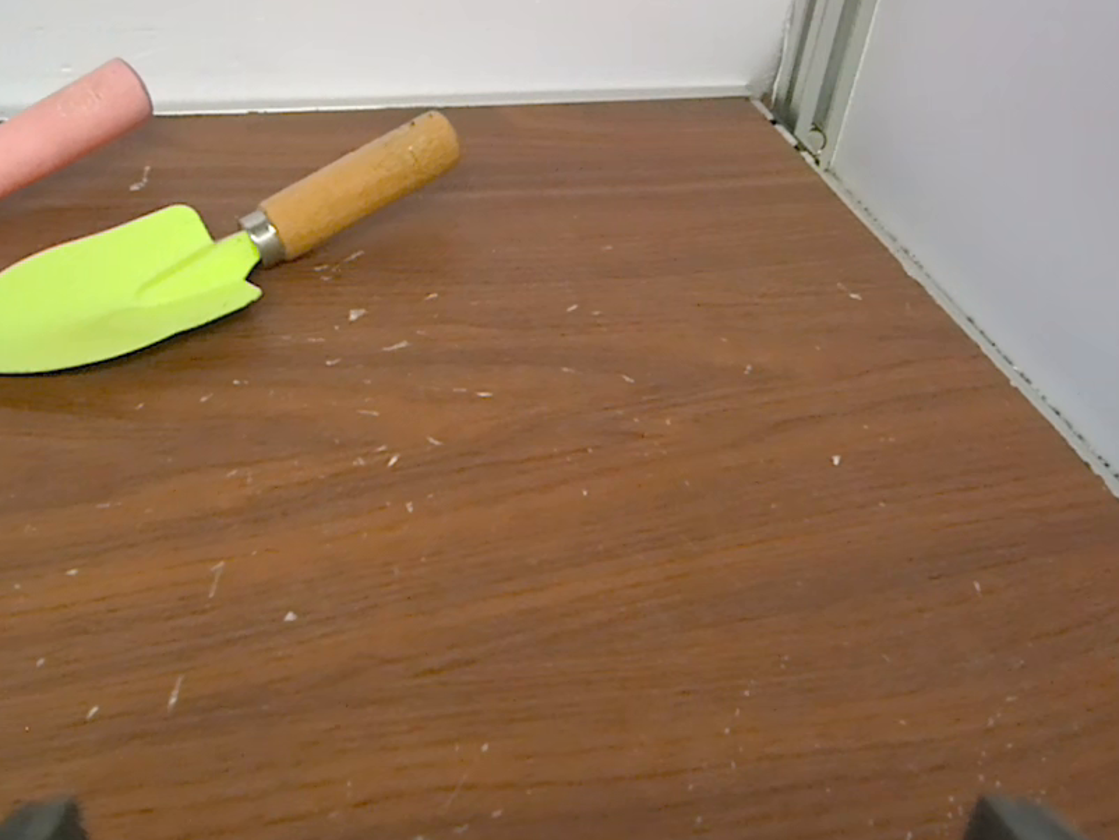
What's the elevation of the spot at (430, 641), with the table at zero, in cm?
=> 0.0cm
